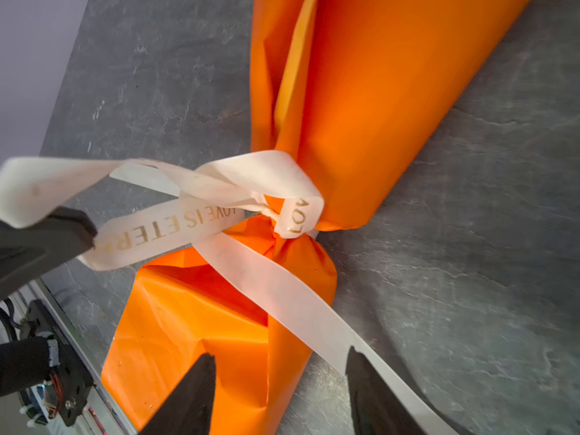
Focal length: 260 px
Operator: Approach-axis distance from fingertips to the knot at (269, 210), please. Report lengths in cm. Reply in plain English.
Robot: The along-axis distance from the fingertips to the knot at (269, 210) works out to 10.1 cm.
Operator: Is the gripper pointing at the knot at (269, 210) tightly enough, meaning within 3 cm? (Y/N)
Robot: Y.
